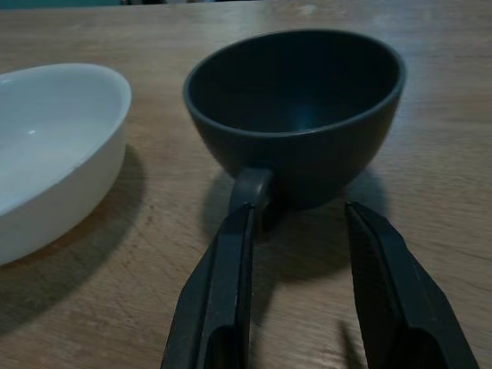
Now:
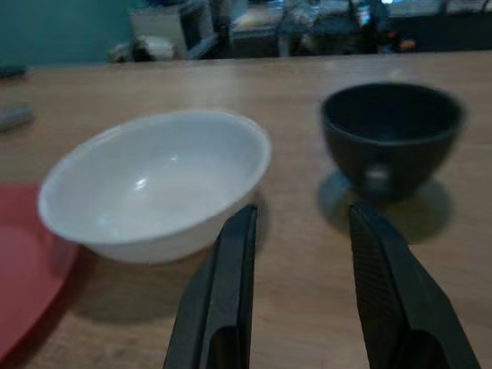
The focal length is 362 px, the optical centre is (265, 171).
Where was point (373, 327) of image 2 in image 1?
on the gripper
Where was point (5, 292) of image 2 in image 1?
out of view
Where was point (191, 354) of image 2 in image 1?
on the gripper
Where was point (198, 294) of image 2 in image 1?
on the gripper
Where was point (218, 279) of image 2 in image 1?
on the gripper
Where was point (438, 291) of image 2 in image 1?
on the gripper
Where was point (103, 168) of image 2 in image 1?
out of view
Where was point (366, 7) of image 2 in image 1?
out of view
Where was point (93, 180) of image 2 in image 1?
out of view
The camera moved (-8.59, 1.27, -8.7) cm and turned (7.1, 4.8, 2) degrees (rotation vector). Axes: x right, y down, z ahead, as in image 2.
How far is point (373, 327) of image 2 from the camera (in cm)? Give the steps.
Same point in image 1: it moves with the camera, so can't triangulate
Depth ≈ 8.1 cm
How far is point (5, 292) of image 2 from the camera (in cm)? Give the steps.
Same point in image 1: out of view, so can't triangulate
Depth ≈ 24.1 cm
